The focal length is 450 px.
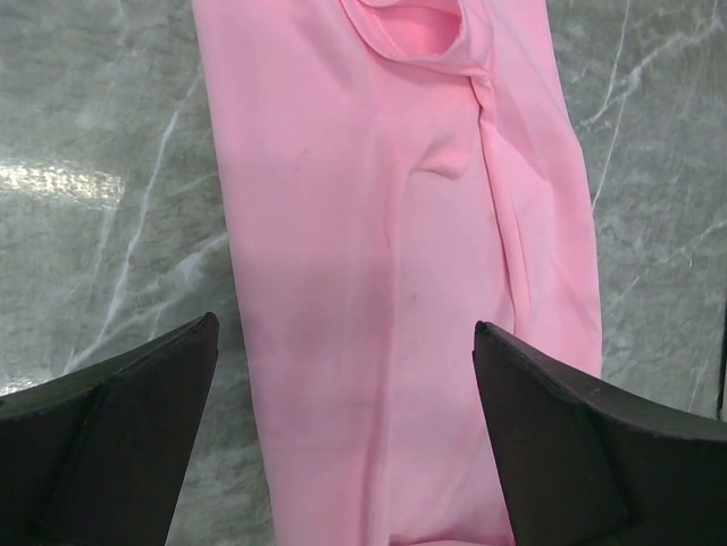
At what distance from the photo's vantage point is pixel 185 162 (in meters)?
0.212

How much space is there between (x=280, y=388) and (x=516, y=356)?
161mm

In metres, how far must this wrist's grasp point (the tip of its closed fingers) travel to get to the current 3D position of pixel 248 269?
0.098

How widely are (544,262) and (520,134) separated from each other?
0.300 feet

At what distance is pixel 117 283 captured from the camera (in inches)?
7.97

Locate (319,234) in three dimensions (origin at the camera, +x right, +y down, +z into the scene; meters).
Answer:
(-0.023, -0.022, 0.244)

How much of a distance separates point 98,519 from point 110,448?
0.041 ft

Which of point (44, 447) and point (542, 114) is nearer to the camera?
point (44, 447)

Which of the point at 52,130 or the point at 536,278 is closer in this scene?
the point at 52,130

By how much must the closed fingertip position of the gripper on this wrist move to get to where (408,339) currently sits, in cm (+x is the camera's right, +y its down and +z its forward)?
(3.5, 2.2, 12.7)

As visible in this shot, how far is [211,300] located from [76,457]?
0.487 feet

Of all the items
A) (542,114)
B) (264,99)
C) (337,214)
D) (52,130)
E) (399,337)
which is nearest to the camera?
(52,130)

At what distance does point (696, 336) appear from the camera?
437 mm

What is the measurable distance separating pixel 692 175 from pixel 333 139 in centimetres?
36.9

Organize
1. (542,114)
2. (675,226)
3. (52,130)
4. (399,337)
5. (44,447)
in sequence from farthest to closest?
1. (675,226)
2. (542,114)
3. (399,337)
4. (52,130)
5. (44,447)

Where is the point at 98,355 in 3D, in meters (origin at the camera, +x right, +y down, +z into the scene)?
(-0.120, 0.036, 0.201)

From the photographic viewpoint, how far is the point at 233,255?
0.738ft

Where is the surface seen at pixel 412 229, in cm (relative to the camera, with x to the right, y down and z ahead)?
(3.1, -2.9, 27.3)

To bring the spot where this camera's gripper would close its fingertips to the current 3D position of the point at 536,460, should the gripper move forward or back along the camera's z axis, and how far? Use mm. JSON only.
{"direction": "back", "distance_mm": 54}

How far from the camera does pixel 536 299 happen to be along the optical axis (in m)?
0.321

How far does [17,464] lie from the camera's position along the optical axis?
6.4cm

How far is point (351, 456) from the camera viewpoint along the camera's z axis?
0.868 ft

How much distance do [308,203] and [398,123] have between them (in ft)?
0.244

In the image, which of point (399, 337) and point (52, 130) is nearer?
point (52, 130)

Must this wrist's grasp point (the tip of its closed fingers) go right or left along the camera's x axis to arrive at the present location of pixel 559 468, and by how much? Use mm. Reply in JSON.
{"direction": "right", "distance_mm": 44}

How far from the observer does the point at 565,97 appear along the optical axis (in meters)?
0.329

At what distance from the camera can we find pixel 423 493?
0.954ft
